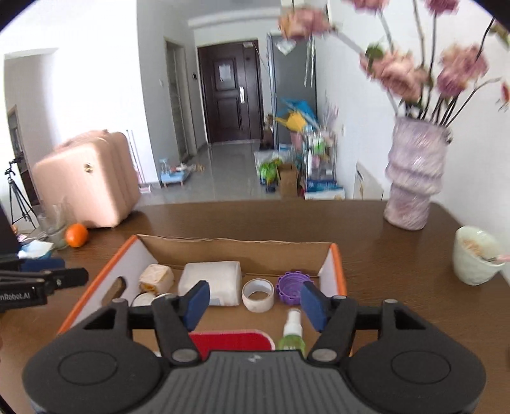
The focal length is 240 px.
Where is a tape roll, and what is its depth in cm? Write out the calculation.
Pixel: (257, 285)
Edge pixels: (258, 278), (258, 312)
Size in pixels = 312 - 278 = 34 px
Real size ≈ 4.8 cm
Depth = focal length × real size / size in pixels = 240 × 4.8 / 34 = 33.9 cm
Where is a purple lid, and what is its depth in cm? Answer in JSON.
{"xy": [289, 285], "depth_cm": 32.5}
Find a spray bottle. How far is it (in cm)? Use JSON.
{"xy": [293, 329], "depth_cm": 25.8}
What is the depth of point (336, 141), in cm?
183.6
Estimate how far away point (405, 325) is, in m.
0.070
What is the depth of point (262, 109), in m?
4.195
